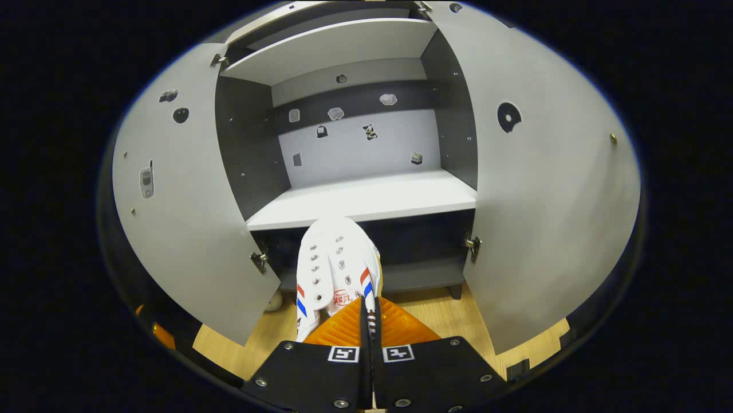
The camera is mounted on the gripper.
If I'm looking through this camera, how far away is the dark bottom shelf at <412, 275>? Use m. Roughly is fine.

0.40 meters.

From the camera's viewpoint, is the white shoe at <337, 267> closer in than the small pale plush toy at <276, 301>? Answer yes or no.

Yes.

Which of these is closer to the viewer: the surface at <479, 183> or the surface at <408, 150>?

The surface at <479, 183>.

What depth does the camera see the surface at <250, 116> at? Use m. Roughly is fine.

0.36 meters.

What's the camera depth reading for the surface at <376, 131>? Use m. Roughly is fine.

0.50 meters.

